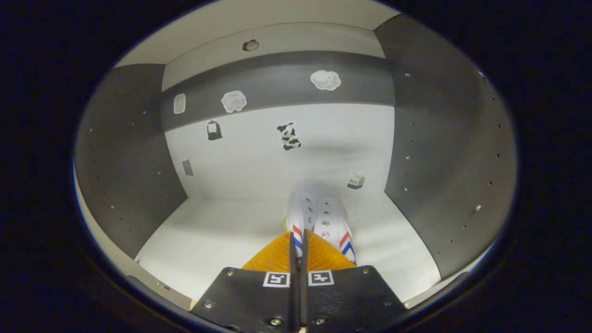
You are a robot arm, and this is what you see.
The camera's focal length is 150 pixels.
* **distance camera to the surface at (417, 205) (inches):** 7
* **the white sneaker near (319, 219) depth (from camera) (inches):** 7
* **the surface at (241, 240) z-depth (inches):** 8
